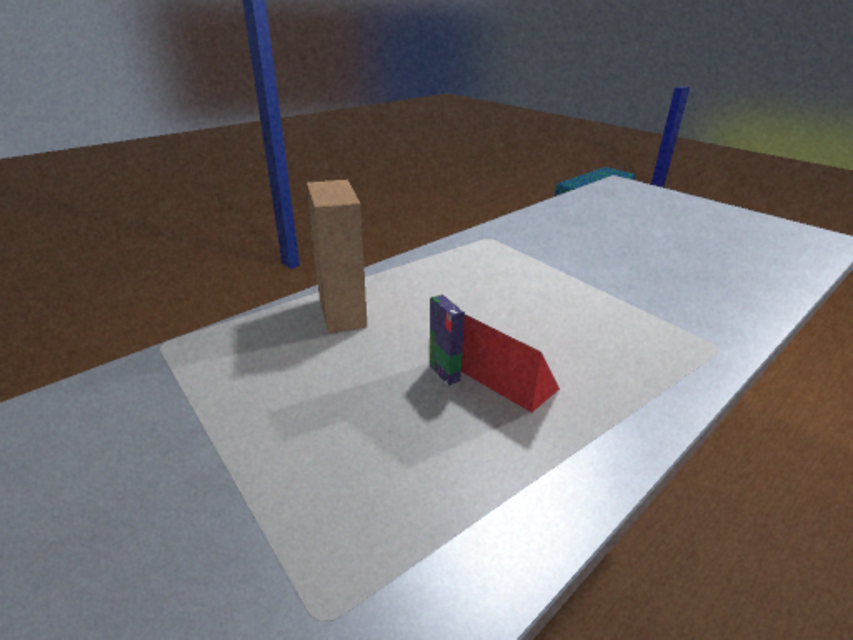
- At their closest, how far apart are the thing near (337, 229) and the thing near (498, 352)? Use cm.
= 13
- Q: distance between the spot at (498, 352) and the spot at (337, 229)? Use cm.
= 24
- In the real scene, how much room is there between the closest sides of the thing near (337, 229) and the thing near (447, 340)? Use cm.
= 12
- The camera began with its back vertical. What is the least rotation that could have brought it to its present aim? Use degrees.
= 32
